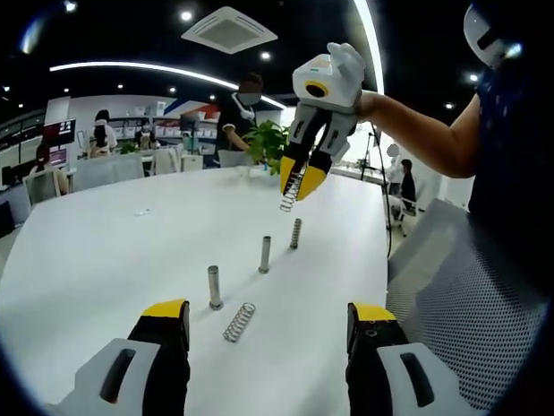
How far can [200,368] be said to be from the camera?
113 millimetres

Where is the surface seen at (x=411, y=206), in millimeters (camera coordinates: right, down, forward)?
(2619, -56, 3021)

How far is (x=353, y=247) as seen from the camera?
0.387 m

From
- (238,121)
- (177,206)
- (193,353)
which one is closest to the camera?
(193,353)

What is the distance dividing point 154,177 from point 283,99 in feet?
17.372

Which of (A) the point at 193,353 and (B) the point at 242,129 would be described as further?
(B) the point at 242,129

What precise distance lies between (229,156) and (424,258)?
4.754 feet

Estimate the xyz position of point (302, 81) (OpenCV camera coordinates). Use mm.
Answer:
(29, -141, 175)

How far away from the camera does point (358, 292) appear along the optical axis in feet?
0.802

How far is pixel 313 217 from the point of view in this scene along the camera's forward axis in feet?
1.803

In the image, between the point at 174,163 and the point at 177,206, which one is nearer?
the point at 177,206

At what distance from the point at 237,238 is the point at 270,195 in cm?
39.8

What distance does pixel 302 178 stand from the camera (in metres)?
0.236

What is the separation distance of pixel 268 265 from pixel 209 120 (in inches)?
211.04

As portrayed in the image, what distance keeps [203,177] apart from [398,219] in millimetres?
3412

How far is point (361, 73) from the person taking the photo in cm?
15.4

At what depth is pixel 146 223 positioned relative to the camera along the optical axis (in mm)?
369

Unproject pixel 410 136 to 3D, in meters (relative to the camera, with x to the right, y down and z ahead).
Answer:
(0.226, -0.123, 0.246)

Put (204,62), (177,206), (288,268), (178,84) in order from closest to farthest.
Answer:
(288,268)
(177,206)
(204,62)
(178,84)

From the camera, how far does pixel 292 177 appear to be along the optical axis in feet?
0.790

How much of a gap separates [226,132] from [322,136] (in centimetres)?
133.4

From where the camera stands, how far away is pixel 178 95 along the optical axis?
390.6cm

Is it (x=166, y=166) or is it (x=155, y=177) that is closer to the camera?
(x=155, y=177)
